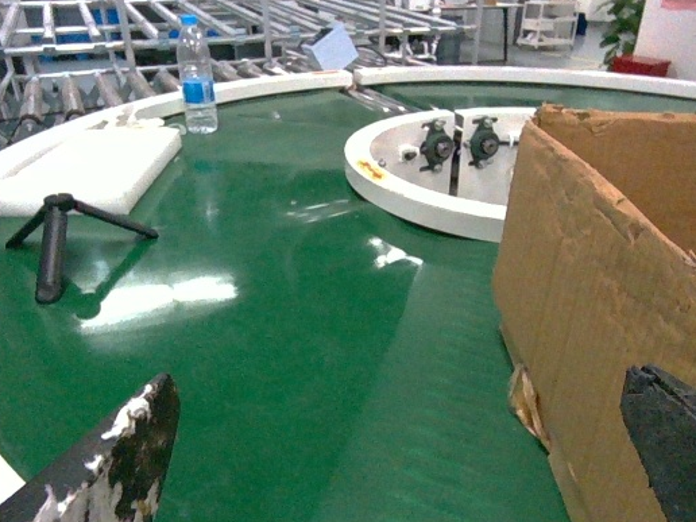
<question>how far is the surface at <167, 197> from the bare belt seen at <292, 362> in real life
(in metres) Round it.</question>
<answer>0.43 m</answer>
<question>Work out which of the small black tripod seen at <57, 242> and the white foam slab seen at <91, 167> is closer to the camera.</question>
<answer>The nearer one is the small black tripod.</answer>
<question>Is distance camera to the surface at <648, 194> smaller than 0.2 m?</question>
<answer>No.</answer>
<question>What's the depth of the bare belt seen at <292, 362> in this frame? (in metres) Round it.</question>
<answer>Maybe 0.47 m.</answer>
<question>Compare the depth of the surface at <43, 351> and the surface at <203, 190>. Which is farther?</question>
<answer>The surface at <203, 190> sits farther back.</answer>
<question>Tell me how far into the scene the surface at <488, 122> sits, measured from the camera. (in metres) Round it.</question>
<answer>I'd estimate 0.98 m.</answer>
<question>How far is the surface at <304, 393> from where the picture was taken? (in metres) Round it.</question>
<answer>Looks like 0.43 m.</answer>
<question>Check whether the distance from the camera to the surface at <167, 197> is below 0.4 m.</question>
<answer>No.</answer>
